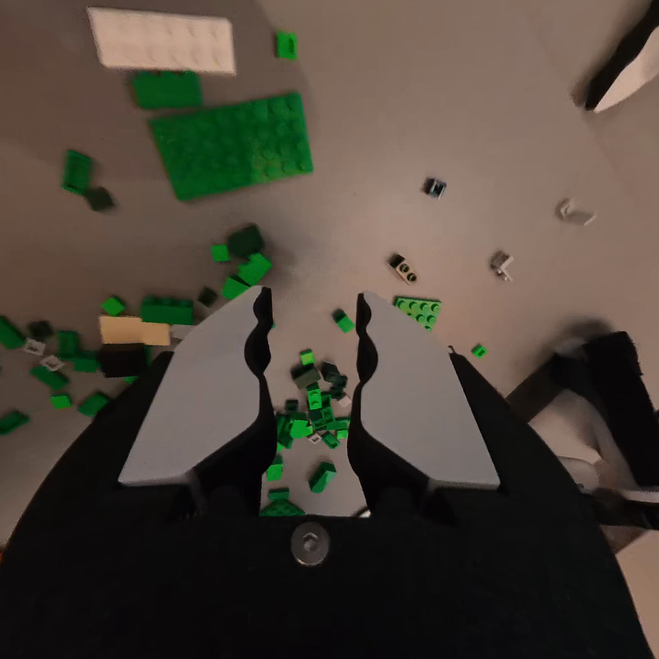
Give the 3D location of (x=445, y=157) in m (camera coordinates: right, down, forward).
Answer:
(0.059, -0.090, 0.170)

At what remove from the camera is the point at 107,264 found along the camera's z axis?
5.89 inches

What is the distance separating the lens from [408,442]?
7.1 centimetres

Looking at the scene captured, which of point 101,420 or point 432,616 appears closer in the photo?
point 432,616

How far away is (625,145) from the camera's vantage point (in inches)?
8.99

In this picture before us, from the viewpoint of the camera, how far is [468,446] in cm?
7.1

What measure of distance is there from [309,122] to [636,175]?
0.817 feet

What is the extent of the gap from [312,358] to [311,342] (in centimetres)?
1.0

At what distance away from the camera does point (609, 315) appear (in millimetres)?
265

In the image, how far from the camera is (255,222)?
159mm

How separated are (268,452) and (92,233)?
135 mm

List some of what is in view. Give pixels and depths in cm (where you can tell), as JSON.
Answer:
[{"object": "small green plate", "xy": [419, 311]}, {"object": "large green plate", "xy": [231, 144], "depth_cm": 13.7}, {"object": "green brick", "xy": [168, 89], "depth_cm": 11.9}, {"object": "white plate", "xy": [162, 41], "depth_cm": 11.4}]

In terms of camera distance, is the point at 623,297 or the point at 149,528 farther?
the point at 623,297

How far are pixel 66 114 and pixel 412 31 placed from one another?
0.485 feet

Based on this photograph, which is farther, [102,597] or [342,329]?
[342,329]

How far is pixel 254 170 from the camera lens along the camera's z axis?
14.3 centimetres

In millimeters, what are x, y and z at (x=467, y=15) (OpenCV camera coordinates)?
(60, -138, 142)

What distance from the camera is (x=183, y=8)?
0.115 m
